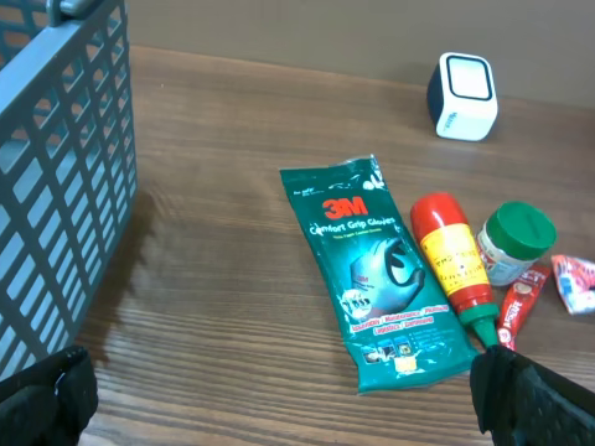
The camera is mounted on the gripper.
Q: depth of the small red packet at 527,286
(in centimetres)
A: 46.9 cm
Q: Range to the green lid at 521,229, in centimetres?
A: 42.6 cm
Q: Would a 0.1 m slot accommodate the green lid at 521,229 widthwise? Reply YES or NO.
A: YES
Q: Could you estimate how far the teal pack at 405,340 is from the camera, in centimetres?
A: 39.4 cm
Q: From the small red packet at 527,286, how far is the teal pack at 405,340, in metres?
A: 0.185 m
